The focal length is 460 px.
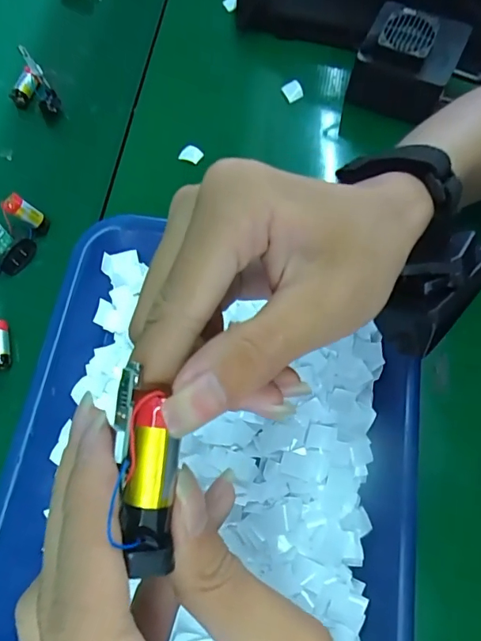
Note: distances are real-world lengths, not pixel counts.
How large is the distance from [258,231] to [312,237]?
1.9 centimetres

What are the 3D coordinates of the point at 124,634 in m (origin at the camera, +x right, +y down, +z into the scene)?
(-0.024, 0.065, 0.091)

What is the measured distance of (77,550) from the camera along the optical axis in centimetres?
9.6

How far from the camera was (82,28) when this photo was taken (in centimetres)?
48.1

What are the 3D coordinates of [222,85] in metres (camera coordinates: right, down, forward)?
(-0.019, -0.243, 0.479)

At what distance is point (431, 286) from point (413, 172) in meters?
0.05

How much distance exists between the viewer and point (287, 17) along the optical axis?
0.44 metres

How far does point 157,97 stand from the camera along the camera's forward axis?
470 millimetres

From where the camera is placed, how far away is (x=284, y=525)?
0.28 meters

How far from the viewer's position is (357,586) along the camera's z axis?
273 mm

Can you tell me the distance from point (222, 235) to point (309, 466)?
0.692 feet

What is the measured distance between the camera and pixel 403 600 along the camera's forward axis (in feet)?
0.88

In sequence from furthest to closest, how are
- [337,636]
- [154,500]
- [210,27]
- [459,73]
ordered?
1. [210,27]
2. [459,73]
3. [337,636]
4. [154,500]

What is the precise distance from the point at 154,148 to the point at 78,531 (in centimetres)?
47.3

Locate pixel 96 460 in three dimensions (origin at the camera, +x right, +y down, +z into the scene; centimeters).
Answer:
(-3.6, 3.5, 11.0)

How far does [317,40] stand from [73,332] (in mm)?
369

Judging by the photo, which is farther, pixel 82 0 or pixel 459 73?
pixel 82 0

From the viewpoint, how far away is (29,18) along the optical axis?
48.0cm

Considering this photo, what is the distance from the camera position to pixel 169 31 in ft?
1.50

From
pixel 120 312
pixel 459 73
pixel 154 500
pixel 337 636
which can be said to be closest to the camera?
pixel 154 500

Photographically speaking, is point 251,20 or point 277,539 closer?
point 277,539

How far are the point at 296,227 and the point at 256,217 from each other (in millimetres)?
15

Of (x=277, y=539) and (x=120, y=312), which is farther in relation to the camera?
(x=120, y=312)
